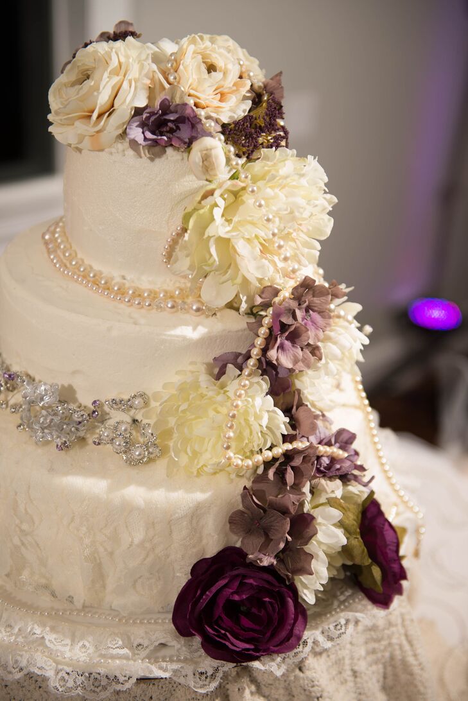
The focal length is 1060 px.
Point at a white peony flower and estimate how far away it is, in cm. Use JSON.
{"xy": [256, 228], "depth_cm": 82.3}
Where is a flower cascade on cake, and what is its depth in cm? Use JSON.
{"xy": [240, 385], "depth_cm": 83.0}
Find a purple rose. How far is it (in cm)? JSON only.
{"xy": [239, 609], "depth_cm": 84.0}
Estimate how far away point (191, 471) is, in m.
0.85
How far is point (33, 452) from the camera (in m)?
0.87
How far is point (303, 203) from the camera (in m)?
0.83
